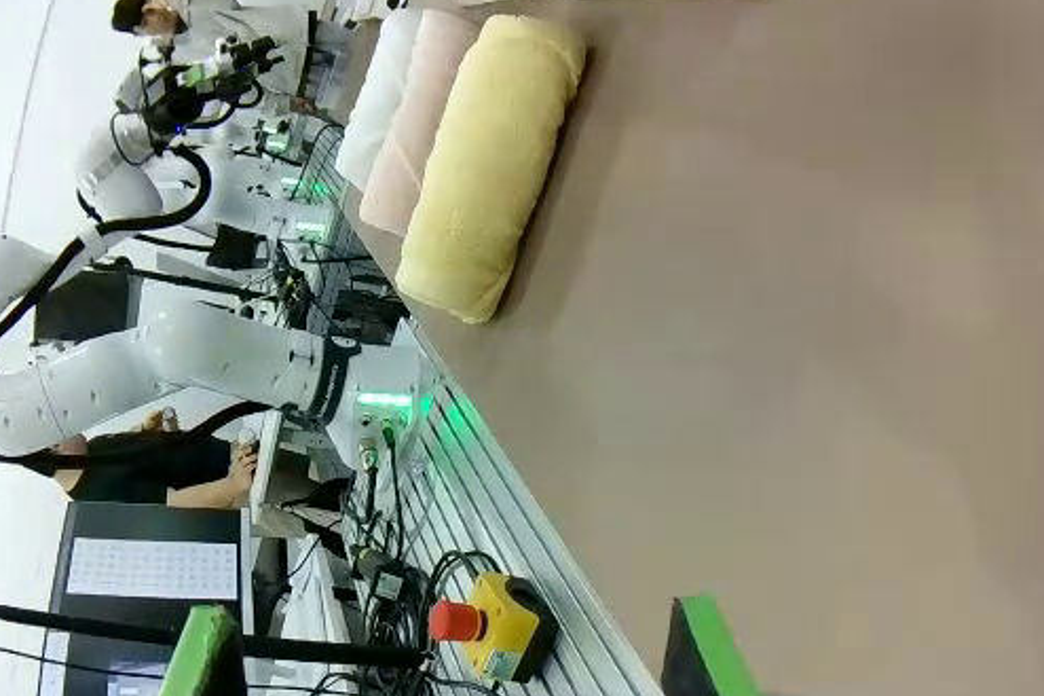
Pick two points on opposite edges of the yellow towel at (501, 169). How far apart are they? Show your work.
Actual size ≈ 8.0 cm
Edge pixels: (434, 146), (542, 184)
Size in pixels = √((542 - 434)² + (184 - 146)²) = 114 px
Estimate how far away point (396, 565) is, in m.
1.010
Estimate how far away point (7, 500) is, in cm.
370.8
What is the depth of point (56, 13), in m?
3.686
